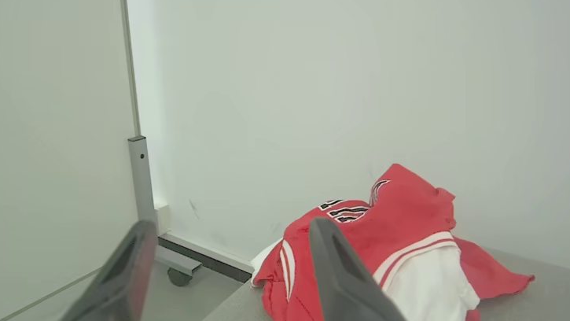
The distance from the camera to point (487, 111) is 64.9 cm.
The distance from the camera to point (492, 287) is 39.0 cm.
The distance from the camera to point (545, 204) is 62.9 cm.
